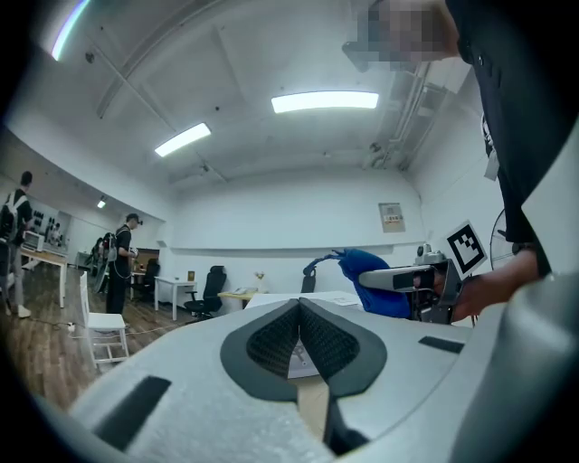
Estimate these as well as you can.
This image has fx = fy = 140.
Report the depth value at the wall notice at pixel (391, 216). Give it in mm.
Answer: Depth: 2054 millimeters.
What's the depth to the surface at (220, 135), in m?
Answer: I'd estimate 1.963 meters.
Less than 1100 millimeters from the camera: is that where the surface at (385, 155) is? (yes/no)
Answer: no
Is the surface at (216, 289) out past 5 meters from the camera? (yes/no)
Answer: no
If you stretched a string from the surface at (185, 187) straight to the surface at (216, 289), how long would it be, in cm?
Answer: Estimated: 276.9 centimeters.
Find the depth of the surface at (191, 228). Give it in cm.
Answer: Depth: 270.4 centimeters.
